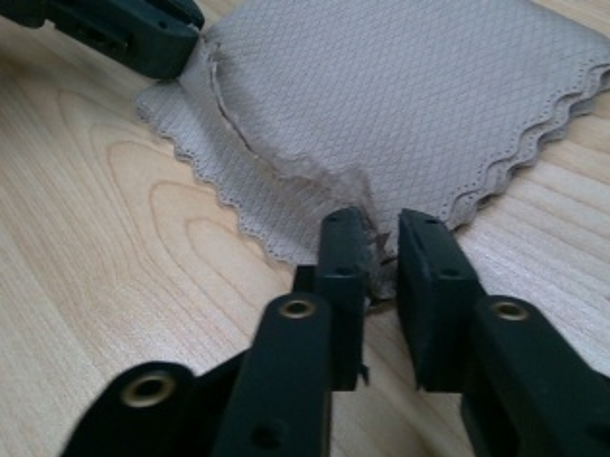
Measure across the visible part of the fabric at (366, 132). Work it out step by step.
Real size ≈ 13.5 cm
Edge pixels: (159, 132), (564, 132)
Size in pixels = 564 − 159 = 405 px
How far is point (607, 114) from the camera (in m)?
0.13
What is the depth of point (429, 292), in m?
0.07
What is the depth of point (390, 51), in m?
0.14
